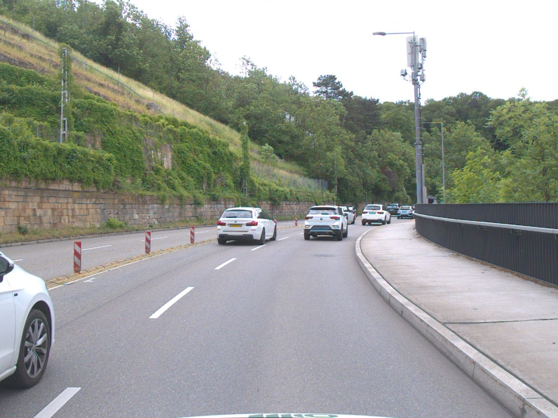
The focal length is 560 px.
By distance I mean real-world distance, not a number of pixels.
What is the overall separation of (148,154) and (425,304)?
107ft

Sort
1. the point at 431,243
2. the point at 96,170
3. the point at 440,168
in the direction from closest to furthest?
the point at 431,243 → the point at 96,170 → the point at 440,168

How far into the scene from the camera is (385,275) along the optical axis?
11461 mm

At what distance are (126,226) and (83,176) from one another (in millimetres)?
3849

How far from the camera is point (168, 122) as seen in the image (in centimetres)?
4499

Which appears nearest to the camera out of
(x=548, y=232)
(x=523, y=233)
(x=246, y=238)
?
(x=548, y=232)

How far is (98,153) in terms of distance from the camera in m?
29.1

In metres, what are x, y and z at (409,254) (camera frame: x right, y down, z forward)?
(3.59, 1.19, 15.58)

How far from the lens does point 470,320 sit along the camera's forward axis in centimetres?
694

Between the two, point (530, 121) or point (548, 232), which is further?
point (530, 121)

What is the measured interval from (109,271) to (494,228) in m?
8.64

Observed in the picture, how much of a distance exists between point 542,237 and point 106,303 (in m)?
7.41

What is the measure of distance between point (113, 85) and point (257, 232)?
36830mm

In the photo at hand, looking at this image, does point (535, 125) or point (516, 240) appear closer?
point (516, 240)

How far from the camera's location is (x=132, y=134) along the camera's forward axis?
36.4m

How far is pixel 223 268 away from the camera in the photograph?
45.1ft

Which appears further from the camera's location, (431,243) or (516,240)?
(431,243)

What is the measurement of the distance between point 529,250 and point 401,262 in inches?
144

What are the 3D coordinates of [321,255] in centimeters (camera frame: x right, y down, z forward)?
(132, 140, 1780)

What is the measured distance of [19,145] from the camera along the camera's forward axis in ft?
75.4

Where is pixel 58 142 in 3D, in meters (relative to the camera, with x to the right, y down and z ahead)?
(-12.12, -3.46, 30.56)

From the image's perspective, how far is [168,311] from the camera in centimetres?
812

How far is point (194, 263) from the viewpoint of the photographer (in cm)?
1487
